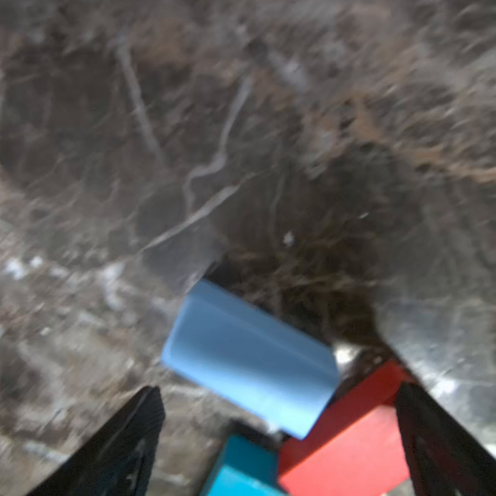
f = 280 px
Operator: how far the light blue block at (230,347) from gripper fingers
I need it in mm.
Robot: Something like 21 mm.
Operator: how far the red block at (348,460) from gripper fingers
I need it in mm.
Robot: Something like 40 mm.
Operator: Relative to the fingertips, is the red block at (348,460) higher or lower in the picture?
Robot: The red block at (348,460) is lower in the picture.
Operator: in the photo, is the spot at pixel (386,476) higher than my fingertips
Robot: No.
